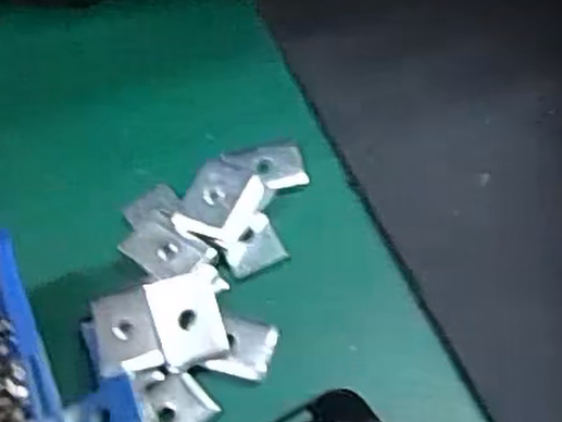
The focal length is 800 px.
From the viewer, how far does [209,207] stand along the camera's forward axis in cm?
27.0

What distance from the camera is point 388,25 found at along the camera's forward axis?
1.021ft

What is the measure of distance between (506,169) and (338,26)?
87 millimetres

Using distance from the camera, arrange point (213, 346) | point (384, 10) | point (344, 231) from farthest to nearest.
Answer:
point (384, 10) > point (344, 231) > point (213, 346)

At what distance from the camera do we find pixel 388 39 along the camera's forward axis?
1.016 feet

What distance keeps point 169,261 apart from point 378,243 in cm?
7.2

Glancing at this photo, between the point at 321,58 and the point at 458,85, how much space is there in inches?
2.14

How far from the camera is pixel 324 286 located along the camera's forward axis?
0.894ft

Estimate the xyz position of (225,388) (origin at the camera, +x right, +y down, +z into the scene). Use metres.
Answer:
(-0.018, 0.056, 0.253)

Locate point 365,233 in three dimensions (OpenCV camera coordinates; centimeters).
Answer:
(3.0, 0.8, 28.0)

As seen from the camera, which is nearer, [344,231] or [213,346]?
[213,346]

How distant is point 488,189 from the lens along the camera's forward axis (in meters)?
0.28

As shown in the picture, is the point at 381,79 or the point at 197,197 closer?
the point at 197,197

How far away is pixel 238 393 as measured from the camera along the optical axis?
0.831ft

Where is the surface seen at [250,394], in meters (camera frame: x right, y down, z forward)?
(-0.010, 0.058, 0.253)

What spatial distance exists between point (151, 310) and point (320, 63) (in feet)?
0.39

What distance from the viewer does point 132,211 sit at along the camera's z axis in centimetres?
28.2

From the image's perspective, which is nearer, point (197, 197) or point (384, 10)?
point (197, 197)

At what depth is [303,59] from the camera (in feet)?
1.03

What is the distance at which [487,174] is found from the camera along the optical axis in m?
0.28

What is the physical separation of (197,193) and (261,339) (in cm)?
5.5

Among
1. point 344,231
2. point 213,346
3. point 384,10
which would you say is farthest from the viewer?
point 384,10

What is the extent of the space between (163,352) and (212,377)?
0.02m
